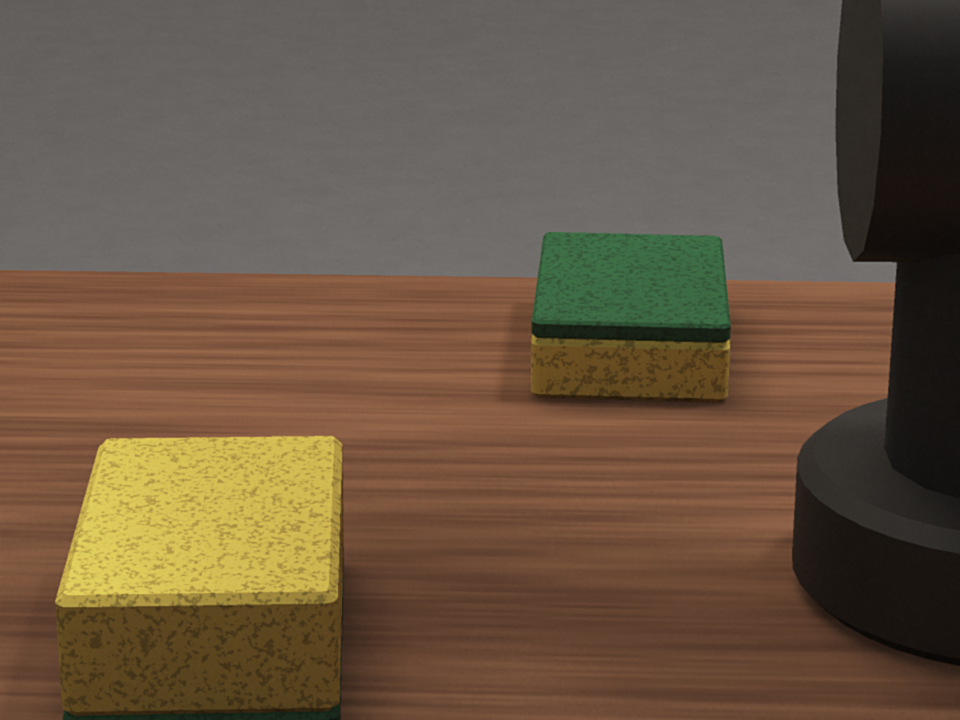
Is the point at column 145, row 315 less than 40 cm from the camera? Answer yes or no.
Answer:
No.
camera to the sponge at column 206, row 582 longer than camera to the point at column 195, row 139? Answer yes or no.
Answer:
No.
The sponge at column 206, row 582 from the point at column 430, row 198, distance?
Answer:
284.9 cm.
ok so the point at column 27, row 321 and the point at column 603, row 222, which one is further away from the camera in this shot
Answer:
The point at column 603, row 222.
